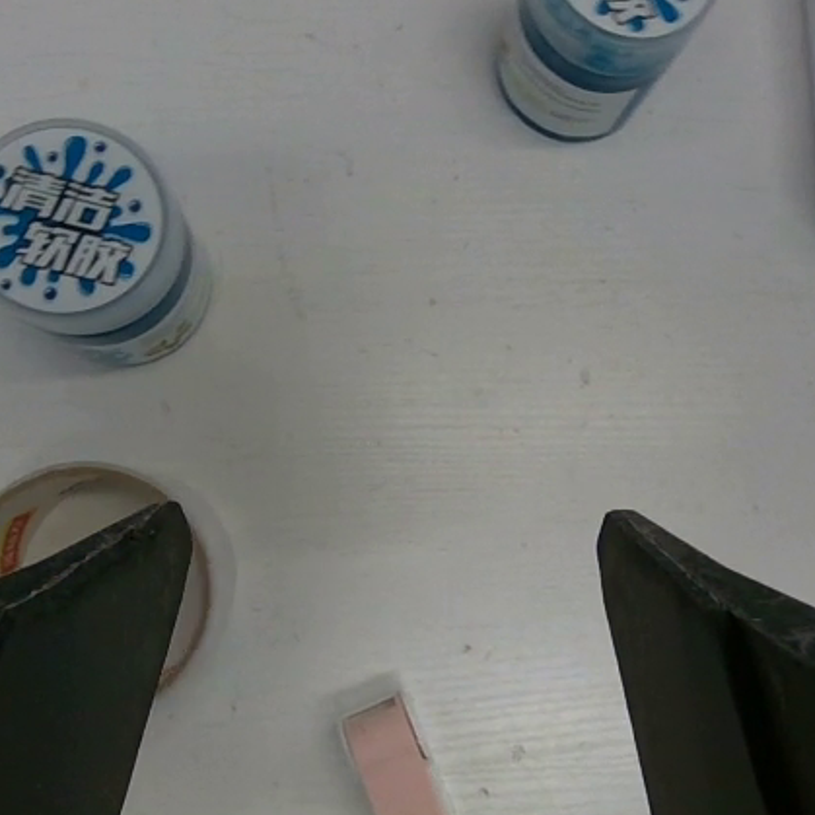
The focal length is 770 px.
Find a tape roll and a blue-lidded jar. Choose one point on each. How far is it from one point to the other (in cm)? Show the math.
Tape roll: at (57, 504), depth ~ 28.5 cm
Blue-lidded jar: at (598, 32), depth ~ 25.2 cm
Difference in the image plane ~ 25.2 cm
Depth difference = 28.5 - 25.2 = 3.3 cm
Straight-line distance = sqrt(difference in the image plane**2 + depth difference**2) = sqrt(25.2**2 + 3.3**2) = 25.4 cm
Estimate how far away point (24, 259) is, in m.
0.227
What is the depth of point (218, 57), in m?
0.309
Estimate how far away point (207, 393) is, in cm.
29.7
